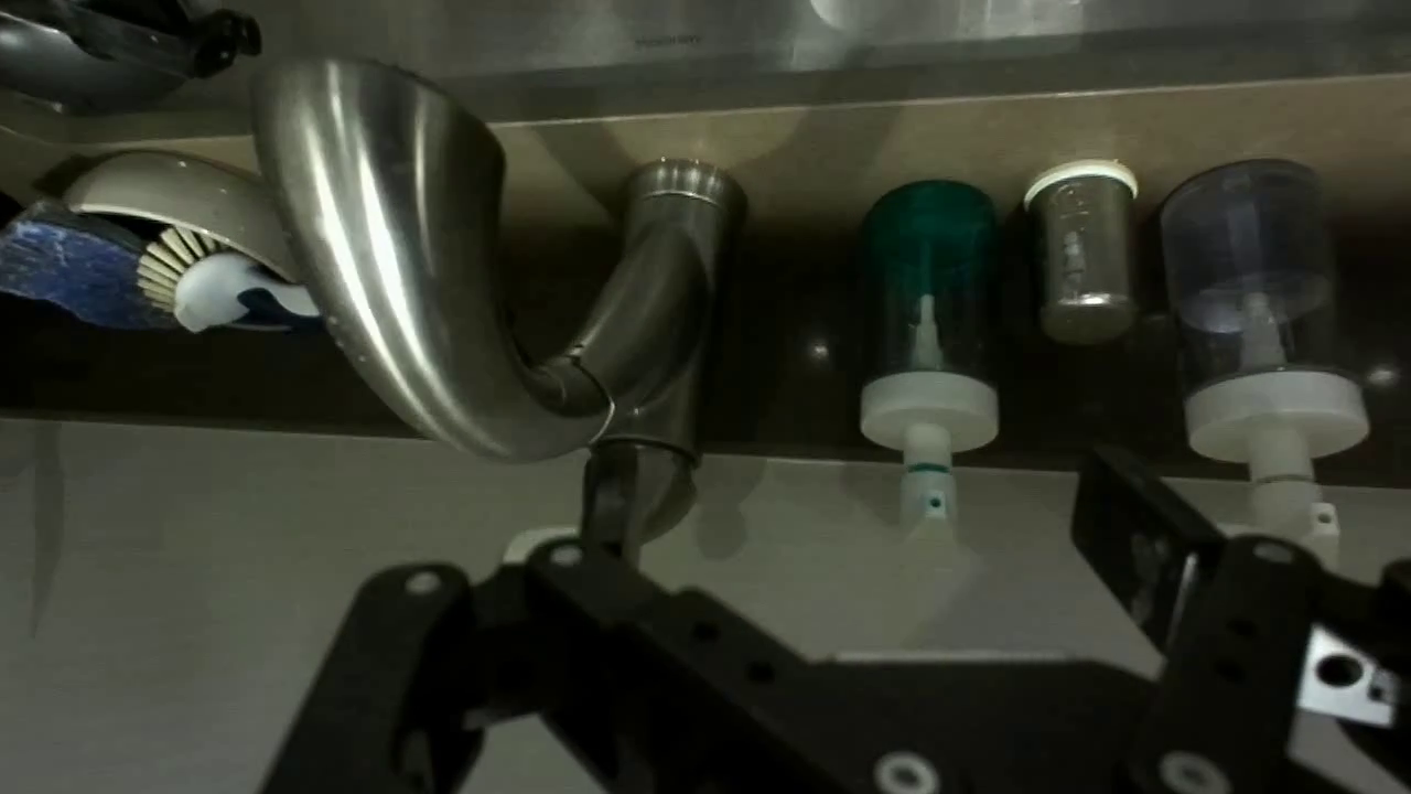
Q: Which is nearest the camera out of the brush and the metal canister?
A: The metal canister.
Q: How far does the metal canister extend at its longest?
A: 8.1 centimetres.
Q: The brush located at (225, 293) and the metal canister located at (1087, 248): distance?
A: 44.1 centimetres.
